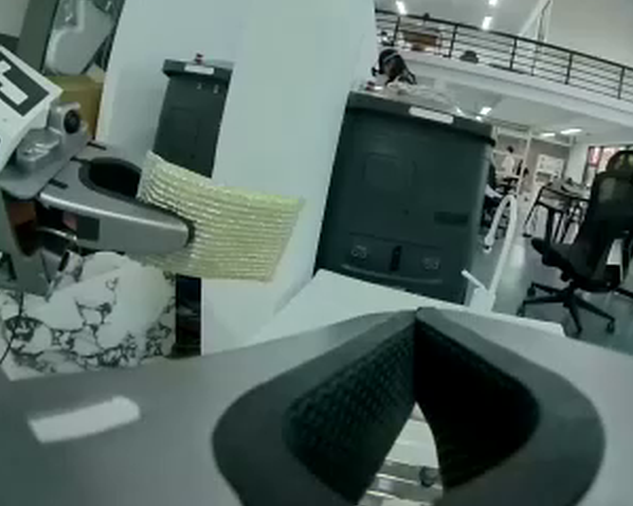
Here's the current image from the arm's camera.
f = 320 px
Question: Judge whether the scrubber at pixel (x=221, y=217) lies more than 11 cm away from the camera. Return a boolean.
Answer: True

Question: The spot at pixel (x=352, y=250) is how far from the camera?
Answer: Roughly 97 cm.

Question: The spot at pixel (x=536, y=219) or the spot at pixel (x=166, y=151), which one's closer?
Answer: The spot at pixel (x=166, y=151).

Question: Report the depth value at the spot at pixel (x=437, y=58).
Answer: Roughly 488 cm.

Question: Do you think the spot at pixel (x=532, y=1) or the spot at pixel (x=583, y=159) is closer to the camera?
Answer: The spot at pixel (x=532, y=1).

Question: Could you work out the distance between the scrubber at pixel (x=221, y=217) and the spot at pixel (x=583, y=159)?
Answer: Roughly 723 cm.

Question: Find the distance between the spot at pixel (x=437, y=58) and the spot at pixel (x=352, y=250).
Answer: Roughly 567 cm.

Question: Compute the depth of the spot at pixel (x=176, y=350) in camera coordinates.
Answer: Roughly 97 cm.

